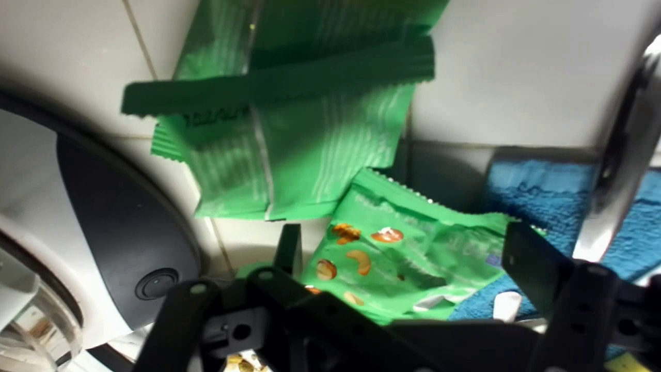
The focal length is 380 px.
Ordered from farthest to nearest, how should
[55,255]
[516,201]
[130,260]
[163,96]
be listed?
[130,260], [55,255], [516,201], [163,96]

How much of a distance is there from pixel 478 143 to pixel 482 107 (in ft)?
0.050

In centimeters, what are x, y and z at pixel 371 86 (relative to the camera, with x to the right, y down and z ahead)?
(1.2, -3.2, 11.6)

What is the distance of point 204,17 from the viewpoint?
0.123 metres

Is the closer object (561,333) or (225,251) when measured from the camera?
(561,333)

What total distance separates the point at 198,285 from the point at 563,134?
135 millimetres

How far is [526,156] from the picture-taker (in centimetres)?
14.7

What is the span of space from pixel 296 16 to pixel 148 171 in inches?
5.27

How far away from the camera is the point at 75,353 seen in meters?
0.215

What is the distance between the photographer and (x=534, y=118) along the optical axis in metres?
0.138

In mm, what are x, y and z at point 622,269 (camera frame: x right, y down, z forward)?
(125, 35, 165)

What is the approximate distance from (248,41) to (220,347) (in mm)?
94

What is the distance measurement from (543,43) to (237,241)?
0.588 ft

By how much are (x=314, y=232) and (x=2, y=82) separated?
17.2cm

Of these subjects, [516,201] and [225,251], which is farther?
[225,251]

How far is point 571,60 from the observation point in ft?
0.405

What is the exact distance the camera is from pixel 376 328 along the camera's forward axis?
0.085 metres

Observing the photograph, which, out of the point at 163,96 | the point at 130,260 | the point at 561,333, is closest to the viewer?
the point at 561,333

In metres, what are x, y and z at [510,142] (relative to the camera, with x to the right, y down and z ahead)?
(0.068, -0.018, 0.146)

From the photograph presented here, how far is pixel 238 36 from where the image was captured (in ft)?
0.396

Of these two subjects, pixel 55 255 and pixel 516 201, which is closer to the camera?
pixel 516 201

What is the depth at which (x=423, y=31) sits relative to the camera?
4.78 inches

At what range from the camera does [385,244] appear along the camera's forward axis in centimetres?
15.9
